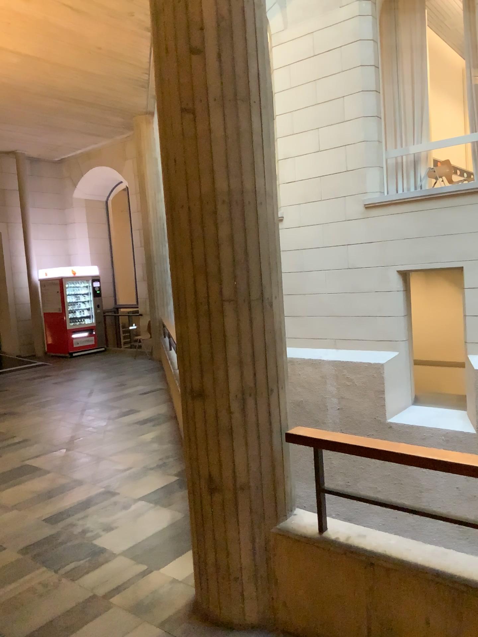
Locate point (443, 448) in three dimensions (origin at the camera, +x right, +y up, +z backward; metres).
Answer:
(0.83, -0.55, -2.15)

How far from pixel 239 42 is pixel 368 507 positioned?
2.07 meters

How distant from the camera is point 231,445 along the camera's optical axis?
2389 millimetres

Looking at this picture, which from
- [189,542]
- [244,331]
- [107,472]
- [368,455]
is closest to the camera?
[368,455]

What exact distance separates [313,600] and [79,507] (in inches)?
83.9

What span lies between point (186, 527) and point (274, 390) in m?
1.39

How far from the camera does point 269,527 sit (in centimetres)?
248

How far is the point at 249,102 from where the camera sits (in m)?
2.31

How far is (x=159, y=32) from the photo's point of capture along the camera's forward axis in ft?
7.68

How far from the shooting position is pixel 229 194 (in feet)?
7.57

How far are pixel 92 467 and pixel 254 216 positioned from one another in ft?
10.5

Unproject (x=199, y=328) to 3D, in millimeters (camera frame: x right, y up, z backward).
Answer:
(-175, -77, -2393)

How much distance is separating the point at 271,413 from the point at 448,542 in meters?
0.88

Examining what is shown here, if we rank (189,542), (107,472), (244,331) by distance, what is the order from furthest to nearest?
(107,472) > (189,542) > (244,331)

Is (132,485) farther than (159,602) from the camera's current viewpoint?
Yes

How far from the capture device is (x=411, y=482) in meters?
2.09

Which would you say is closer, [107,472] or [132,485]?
[132,485]

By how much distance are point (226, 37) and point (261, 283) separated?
1.07 m

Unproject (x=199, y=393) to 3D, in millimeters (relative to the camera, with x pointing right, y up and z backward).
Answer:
(-178, -374, -2428)

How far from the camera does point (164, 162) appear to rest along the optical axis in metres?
2.42

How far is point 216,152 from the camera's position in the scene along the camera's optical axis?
2293 mm

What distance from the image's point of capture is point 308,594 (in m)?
2.36

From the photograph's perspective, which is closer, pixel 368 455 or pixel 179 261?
pixel 368 455
